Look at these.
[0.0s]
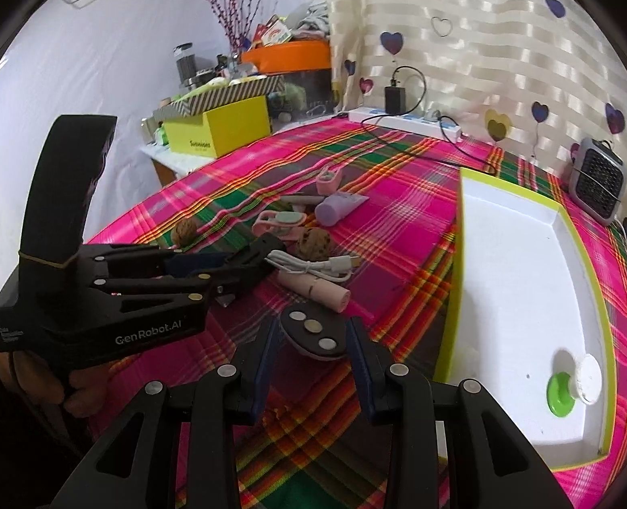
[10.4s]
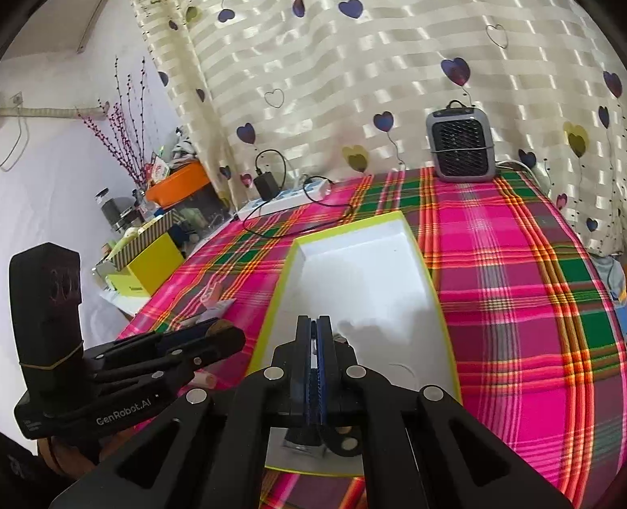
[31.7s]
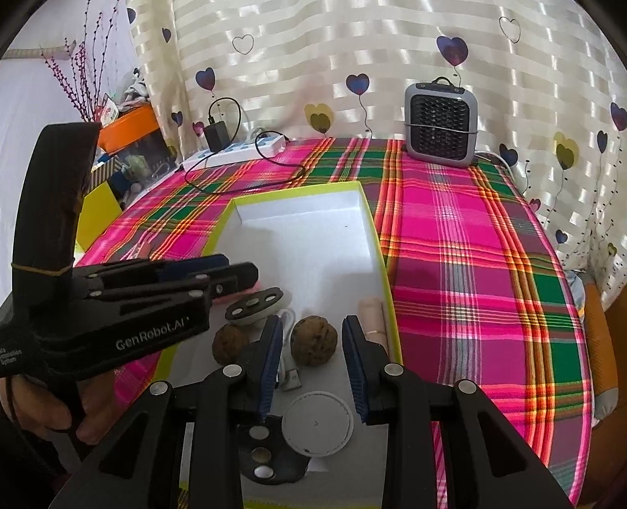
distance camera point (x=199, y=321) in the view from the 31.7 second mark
It's about 10.2 cm away.
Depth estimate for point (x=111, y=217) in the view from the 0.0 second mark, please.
Close to 82.8 cm.
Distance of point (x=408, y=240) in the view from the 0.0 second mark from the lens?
20.6 cm from the camera.
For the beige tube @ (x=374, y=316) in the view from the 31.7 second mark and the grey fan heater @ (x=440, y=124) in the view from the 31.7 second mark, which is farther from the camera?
The grey fan heater is the more distant one.
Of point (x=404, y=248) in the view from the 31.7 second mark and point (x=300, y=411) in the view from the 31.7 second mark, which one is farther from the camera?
My answer is point (x=404, y=248) in the view from the 31.7 second mark.
